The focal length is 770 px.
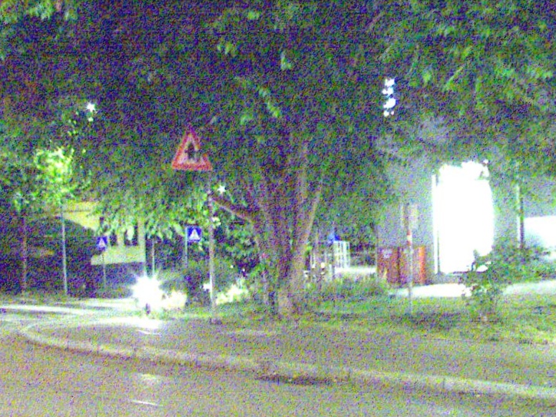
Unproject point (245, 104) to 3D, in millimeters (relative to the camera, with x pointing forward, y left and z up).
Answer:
(9675, 423, 1252)

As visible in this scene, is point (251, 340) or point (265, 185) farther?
point (265, 185)

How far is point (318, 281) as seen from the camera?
1761 centimetres

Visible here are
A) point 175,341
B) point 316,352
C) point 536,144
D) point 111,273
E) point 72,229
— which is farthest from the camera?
point 111,273

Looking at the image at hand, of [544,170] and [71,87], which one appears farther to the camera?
[544,170]

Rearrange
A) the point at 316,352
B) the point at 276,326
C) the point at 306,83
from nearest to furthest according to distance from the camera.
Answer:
the point at 316,352
the point at 306,83
the point at 276,326

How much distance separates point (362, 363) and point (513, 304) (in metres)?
7.27

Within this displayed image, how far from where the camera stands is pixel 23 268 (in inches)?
1474

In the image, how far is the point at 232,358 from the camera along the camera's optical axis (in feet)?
30.6

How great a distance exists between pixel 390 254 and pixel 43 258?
20180 millimetres

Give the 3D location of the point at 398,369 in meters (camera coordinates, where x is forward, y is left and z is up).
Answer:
(8.24, -1.28, -1.68)

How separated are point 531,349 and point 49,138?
880 centimetres

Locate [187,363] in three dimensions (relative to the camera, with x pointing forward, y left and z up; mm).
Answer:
(9644, 1157, -1925)

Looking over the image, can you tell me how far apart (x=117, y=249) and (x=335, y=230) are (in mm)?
30972

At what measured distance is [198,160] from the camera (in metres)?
12.3

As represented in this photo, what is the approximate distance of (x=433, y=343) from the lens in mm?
9727

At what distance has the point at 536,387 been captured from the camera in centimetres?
726

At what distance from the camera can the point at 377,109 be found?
35.3ft

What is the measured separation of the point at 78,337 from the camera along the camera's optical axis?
11.9 m

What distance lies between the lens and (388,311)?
48.8 feet

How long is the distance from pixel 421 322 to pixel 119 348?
4.78 metres

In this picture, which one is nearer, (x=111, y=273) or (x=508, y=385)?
(x=508, y=385)

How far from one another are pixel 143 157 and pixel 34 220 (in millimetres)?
21600
